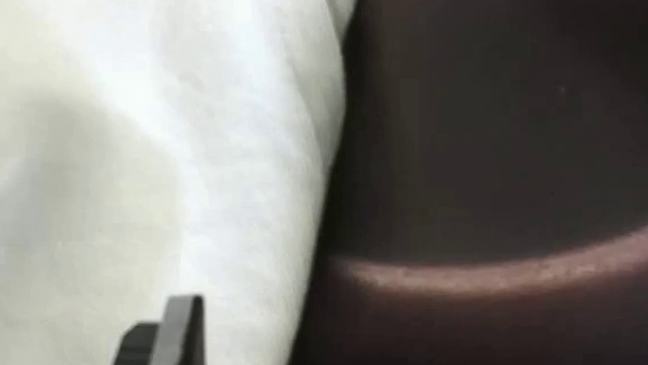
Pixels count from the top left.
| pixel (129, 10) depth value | 203 mm |
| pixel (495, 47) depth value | 204 mm |
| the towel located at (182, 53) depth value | 203 mm |
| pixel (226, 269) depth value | 212 mm |
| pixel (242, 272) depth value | 211 mm |
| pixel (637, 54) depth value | 195 mm |
